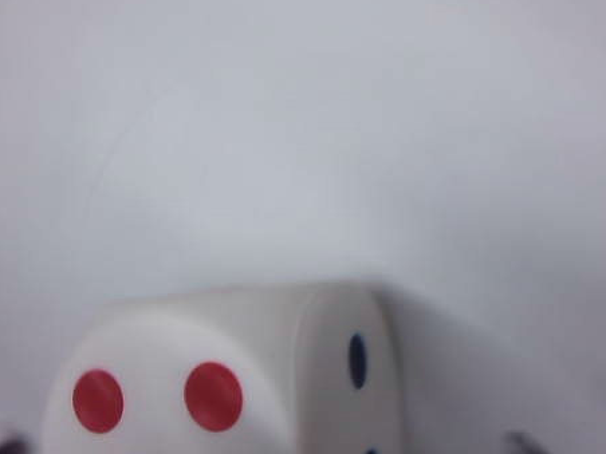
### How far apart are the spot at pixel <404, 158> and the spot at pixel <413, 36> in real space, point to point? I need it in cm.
4.9 cm

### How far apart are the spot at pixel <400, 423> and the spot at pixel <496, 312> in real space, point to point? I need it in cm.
5.2 cm

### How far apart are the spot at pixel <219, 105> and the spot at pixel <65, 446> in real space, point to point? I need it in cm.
14.9 cm

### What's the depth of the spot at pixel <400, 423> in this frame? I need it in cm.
21.8 cm

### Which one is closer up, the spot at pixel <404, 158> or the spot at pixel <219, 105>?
the spot at pixel <404, 158>

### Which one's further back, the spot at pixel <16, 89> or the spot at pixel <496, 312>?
the spot at pixel <16, 89>

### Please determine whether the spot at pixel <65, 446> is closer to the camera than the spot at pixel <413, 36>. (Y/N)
Y

